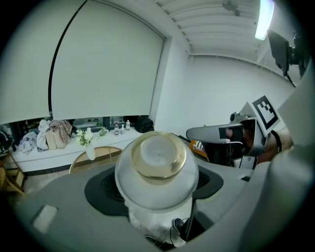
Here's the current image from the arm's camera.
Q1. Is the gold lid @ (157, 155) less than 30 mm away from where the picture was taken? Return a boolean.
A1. False

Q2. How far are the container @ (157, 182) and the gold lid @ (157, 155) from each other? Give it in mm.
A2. About 28 mm

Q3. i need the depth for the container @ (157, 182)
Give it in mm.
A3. About 62 mm

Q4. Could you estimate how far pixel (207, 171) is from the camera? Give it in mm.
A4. About 66 mm

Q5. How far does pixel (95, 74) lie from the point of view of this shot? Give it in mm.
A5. About 717 mm

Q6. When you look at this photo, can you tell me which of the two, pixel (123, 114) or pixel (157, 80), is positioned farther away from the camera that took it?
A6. Pixel (157, 80)

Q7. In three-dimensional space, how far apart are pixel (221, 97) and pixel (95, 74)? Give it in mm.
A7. About 2662 mm

